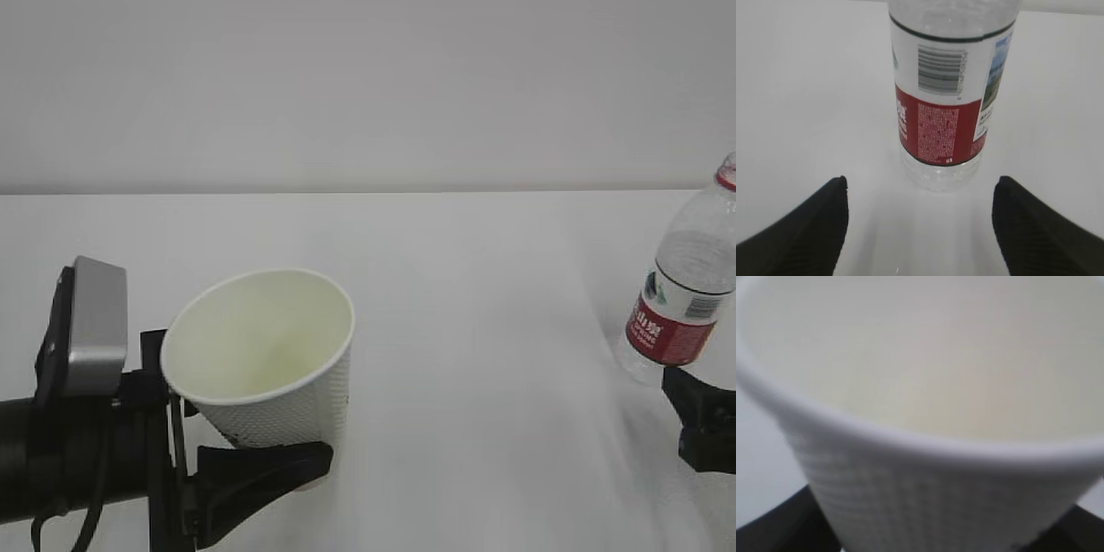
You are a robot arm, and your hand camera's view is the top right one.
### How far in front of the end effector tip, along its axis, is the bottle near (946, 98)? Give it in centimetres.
around 3.5 cm

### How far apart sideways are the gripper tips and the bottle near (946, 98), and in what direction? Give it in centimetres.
right by 1.5 cm

